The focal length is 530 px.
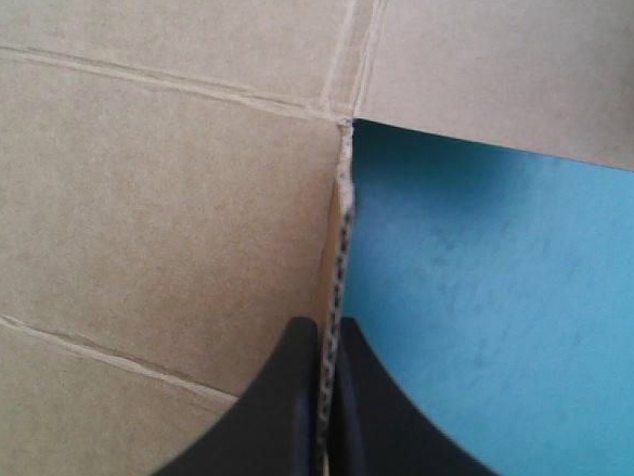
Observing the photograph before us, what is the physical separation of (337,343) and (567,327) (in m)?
0.172

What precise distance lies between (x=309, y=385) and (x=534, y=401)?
0.180m

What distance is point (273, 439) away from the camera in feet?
0.243

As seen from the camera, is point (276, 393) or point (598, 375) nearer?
point (276, 393)

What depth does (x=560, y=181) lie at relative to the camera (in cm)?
23.5

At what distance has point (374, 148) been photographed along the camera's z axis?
0.239 meters

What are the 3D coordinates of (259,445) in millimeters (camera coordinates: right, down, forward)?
(-8, 27, 73)

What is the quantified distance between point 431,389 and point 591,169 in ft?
0.390

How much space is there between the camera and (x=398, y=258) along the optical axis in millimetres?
239

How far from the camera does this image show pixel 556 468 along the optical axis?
238mm

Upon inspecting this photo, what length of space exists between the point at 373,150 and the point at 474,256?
65 mm

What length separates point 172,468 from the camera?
6.6cm

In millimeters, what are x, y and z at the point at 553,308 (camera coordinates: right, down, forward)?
(103, 31, 237)

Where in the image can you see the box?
(155,197)

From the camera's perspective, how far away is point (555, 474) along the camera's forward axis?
0.780 ft

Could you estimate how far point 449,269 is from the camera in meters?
0.238

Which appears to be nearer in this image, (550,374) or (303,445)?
(303,445)
